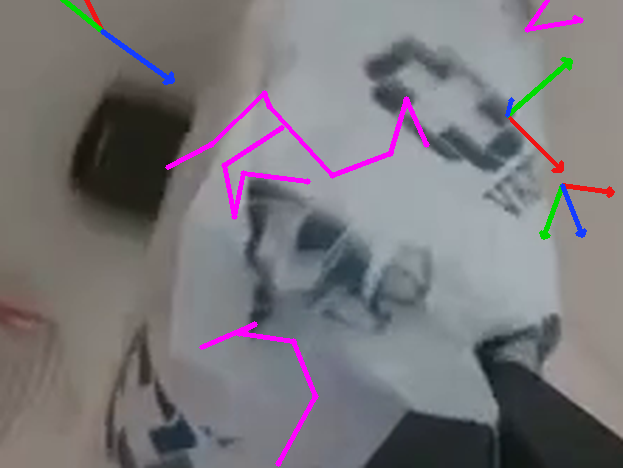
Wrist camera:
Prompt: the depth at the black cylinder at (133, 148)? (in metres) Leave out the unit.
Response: 0.295

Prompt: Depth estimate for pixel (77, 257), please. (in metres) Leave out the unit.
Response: 0.291

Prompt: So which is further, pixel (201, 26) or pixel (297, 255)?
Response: pixel (201, 26)

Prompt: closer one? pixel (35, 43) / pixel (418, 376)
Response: pixel (418, 376)

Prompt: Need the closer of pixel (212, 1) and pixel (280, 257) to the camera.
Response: pixel (280, 257)

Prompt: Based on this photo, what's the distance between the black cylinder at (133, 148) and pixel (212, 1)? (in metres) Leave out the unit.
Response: 0.055

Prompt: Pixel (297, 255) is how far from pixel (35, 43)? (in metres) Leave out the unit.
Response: 0.210

